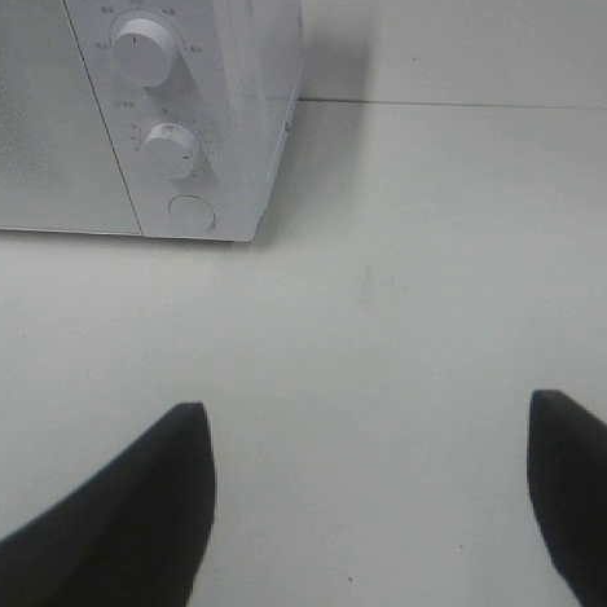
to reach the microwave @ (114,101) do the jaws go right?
Nope

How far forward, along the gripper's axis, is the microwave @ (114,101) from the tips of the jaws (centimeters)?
Approx. 35.6 centimeters

